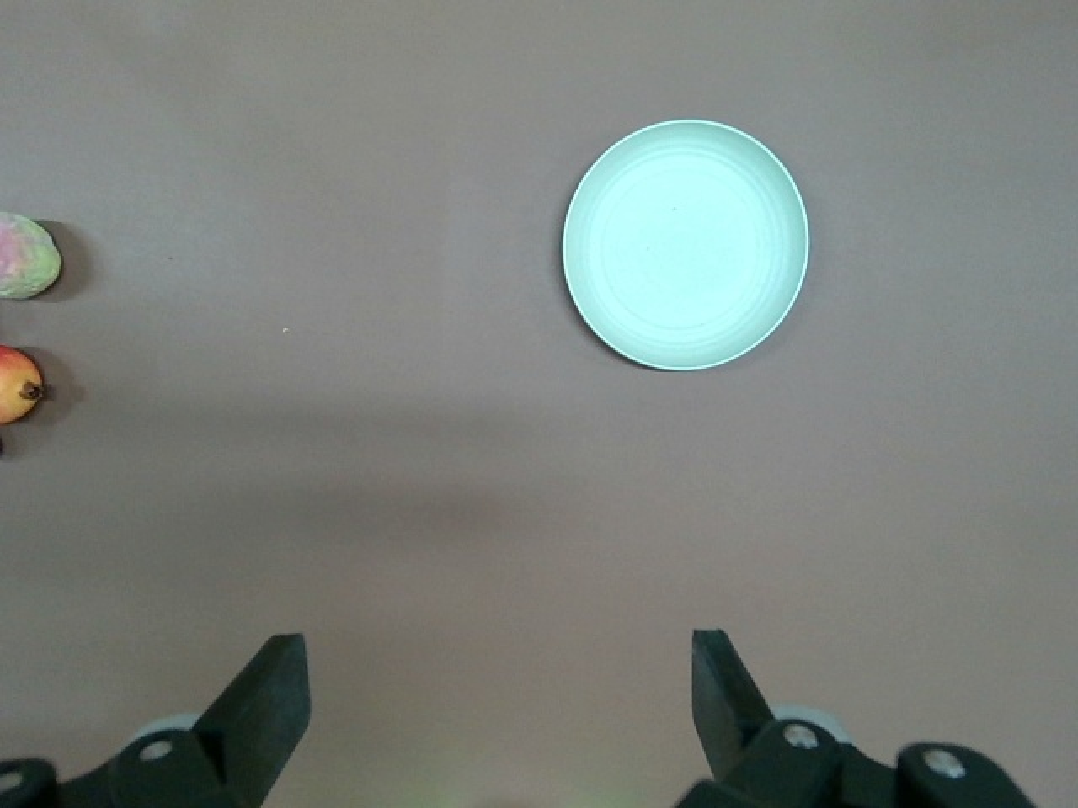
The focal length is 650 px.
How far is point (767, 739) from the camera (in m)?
0.105
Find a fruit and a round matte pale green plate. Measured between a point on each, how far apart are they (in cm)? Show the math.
Fruit: at (21, 377), depth ≈ 60.8 cm
Round matte pale green plate: at (686, 223), depth ≈ 60.4 cm
Difference across the image ≈ 64.1 cm
Depth difference = 60.8 - 60.4 = 0.4 cm
Total distance = √(difference across the image² + depth difference²) = √(64.1² + 0.4²) = 64.1 cm
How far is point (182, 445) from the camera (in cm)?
64.9
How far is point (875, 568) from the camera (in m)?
0.644
